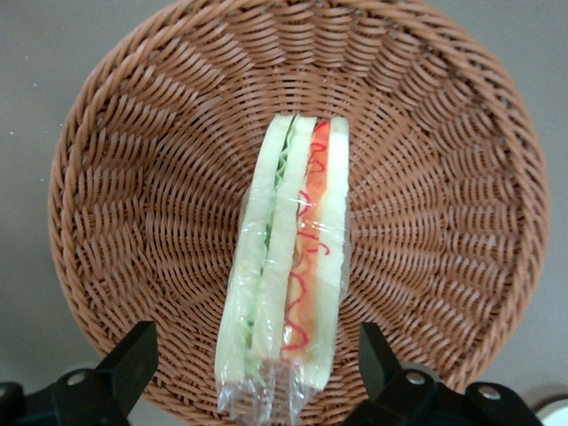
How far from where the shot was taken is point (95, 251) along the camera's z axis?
22.1cm

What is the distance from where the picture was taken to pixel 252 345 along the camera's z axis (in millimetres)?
141

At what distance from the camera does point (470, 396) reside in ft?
0.312

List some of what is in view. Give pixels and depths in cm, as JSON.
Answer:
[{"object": "sandwich", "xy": [289, 267], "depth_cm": 15.9}]

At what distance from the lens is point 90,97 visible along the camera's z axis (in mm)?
184

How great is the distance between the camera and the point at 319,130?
20.1cm

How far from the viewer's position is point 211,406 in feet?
0.793

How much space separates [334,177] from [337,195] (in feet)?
0.036

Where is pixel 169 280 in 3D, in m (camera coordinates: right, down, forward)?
(-0.087, 0.047, 0.255)

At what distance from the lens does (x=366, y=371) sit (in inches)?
5.21

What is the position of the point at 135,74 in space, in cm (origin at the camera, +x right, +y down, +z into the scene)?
(-8.2, -7.8, 18.5)

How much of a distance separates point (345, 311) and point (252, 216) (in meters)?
0.132

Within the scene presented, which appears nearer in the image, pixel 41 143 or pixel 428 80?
pixel 428 80

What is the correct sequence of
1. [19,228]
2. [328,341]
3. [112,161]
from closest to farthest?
[328,341], [112,161], [19,228]

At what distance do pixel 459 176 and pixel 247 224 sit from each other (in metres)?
0.149

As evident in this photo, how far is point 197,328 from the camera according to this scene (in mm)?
268

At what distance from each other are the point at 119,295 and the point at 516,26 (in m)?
0.318

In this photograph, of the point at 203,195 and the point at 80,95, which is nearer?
the point at 80,95
